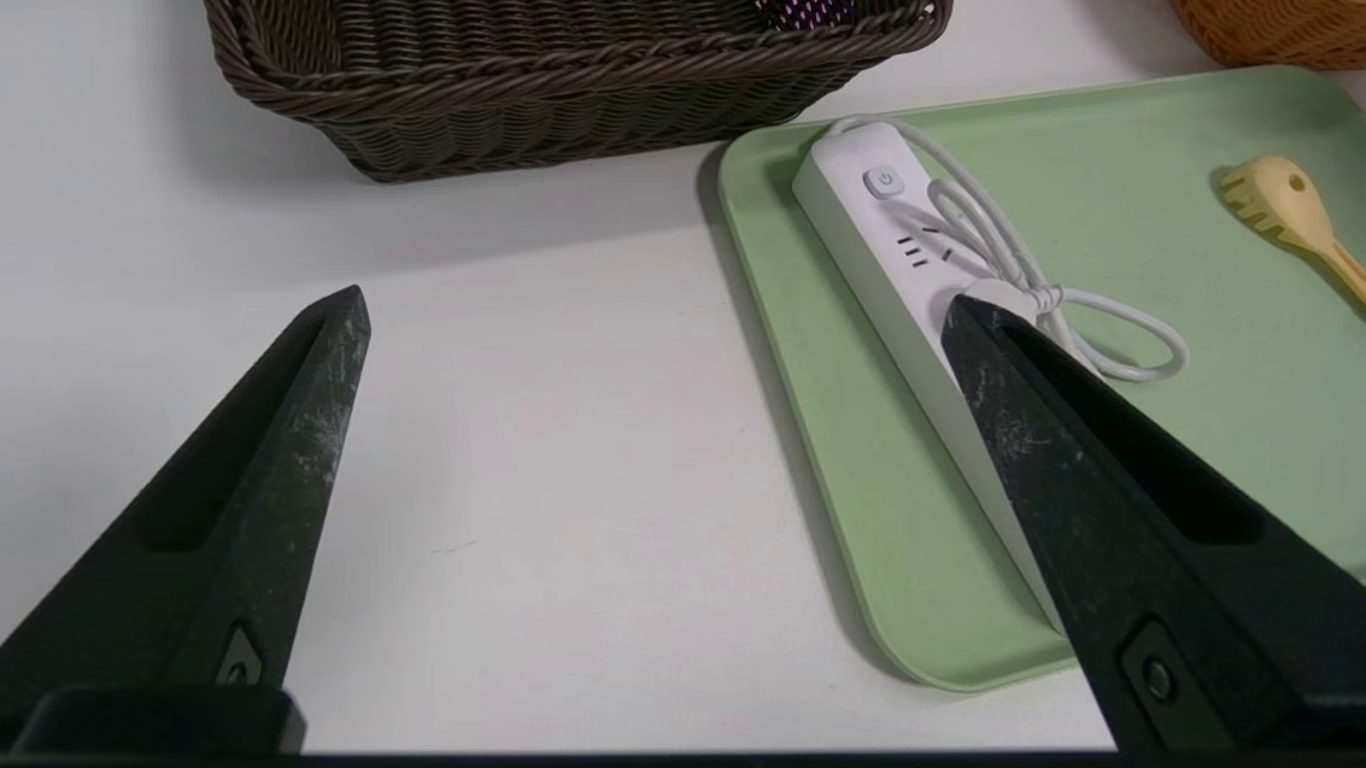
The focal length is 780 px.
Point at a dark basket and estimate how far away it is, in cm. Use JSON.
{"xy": [484, 34], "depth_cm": 40.7}
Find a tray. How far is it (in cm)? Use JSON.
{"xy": [1095, 160], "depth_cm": 41.6}
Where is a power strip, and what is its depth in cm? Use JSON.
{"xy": [908, 263], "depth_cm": 34.1}
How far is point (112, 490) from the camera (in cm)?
30.5
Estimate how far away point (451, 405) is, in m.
0.331
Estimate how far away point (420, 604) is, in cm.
29.5
